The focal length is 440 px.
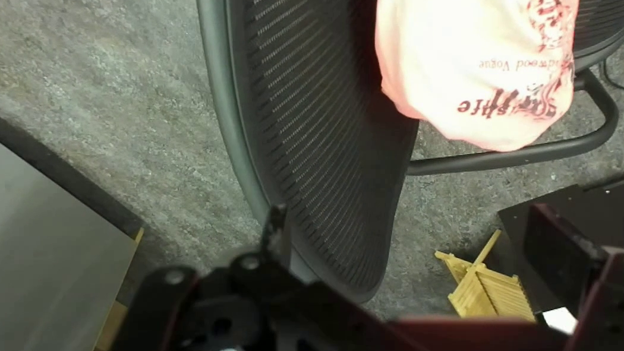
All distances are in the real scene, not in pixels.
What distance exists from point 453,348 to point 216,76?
0.762ft

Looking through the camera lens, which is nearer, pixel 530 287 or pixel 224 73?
pixel 224 73

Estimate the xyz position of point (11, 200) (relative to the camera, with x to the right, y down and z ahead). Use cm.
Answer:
(-94.1, 7.8, 138.8)

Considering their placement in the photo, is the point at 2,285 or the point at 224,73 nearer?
the point at 224,73

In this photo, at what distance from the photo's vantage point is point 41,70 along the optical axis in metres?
1.381

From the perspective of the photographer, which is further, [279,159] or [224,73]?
[279,159]

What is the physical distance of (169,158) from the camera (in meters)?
1.605

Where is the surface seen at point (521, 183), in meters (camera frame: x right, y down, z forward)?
(0.828, 0.030, 1.709)

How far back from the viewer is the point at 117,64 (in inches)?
53.94

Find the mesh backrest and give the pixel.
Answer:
[319, 100]

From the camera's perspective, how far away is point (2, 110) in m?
1.472

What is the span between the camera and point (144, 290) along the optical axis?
10.5cm

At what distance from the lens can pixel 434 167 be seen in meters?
0.665

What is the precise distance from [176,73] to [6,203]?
65.9cm

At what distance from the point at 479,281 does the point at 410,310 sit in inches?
22.37

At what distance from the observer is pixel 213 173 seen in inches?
65.01

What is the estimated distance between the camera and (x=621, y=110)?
4.856 feet

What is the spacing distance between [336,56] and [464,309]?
1.728m
